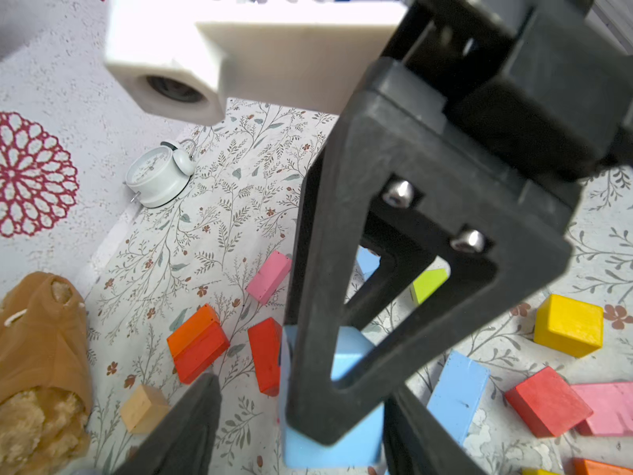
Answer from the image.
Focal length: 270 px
### Is point 374,420 nearer than 20cm to the camera or not? (Y/N)
Y

### Estimate the distance between the camera and point 607,409. Reply in plain English.
The estimated depth of point 607,409 from the camera is 18.8cm.

### Judging from the image, how far is point 309,27 from point 374,420? Reply in plain English.
Measured point to point, point 309,27 and point 374,420 are 10.5cm apart.

### Which has the larger distance to the camera, point 269,420 or point 170,362? Reply in plain English.
Of point 269,420 and point 170,362, the more remote from the camera is point 170,362.

### Depth-wise, point 46,332 or point 309,27: which comes first? Reply in plain English.
Measured from the camera, the closer of point 46,332 and point 309,27 is point 309,27.

### Guess how far point 244,380 is from the lens. Reply in plain English.
Measured from the camera, point 244,380 is 26.7cm away.

